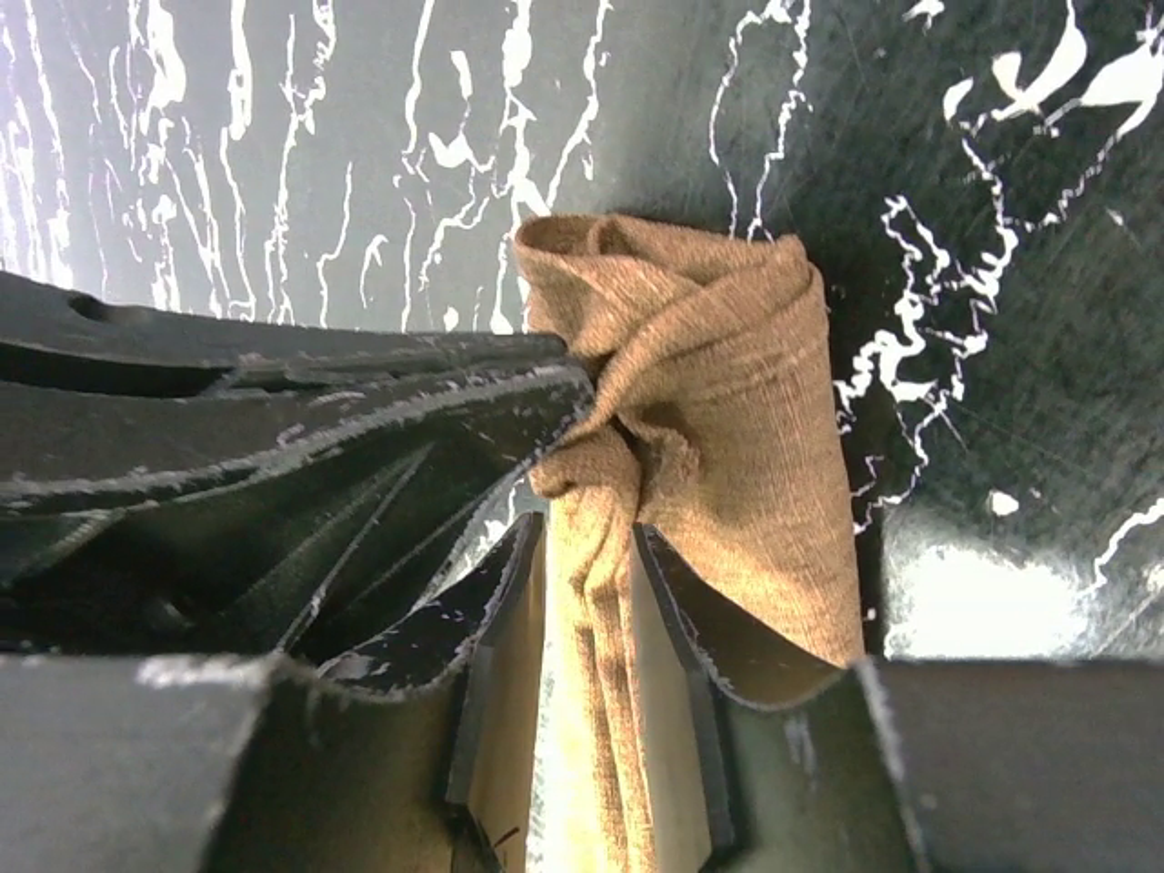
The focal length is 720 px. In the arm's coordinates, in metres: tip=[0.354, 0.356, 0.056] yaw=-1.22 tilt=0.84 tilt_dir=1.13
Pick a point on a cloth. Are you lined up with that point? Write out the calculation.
Cloth: at (710, 444)
Spot straight below the gripper: (594, 529)
Error right in the image: about 0.021 m
Error up in the image: about 0.020 m
Image right, in the arm's axes = (cos(yaw), sin(yaw)) = (cos(-1.22), sin(-1.22)) = (0.344, -0.939)
Image up, in the arm's axes = (-sin(yaw), cos(yaw)) = (0.939, 0.344)
Move = error right * image right + error up * image up = 0.021 * (0.344, -0.939) + 0.020 * (0.939, 0.344) = (0.026, -0.013) m
Goal = tip + move = (0.354, 0.356) + (0.026, -0.013) = (0.380, 0.343) m
Length of the move = sqrt(0.026^2 + (-0.013)^2) = 0.029 m
Lined up (within 0.02 m)? 0.029 >= 0.02, so no
